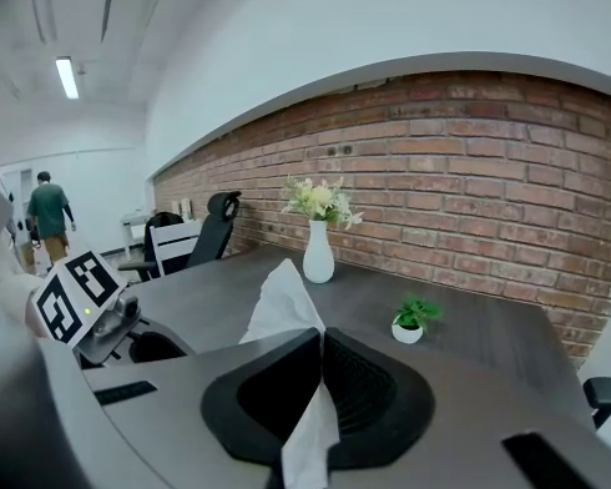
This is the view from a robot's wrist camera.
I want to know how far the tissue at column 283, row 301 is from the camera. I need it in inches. 4.5 in
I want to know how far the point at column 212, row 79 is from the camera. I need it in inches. 35.9 in
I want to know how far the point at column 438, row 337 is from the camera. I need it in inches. 13.1 in
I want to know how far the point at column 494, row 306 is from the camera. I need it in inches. 14.9 in
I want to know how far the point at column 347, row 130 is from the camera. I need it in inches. 24.7 in
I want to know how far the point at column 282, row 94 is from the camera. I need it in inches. 24.0 in
